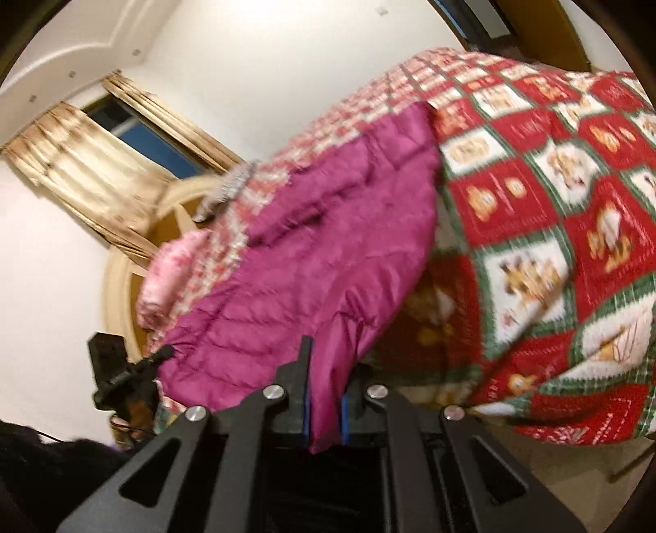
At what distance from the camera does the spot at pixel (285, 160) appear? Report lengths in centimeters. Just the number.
105.7

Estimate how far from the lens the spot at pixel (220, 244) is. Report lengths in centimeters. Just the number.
93.5

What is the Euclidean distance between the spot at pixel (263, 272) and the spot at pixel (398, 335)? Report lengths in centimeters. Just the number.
24.4

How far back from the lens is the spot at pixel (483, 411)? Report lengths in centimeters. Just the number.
13.9

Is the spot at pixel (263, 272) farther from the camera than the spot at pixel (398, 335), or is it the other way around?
spot at pixel (263, 272)

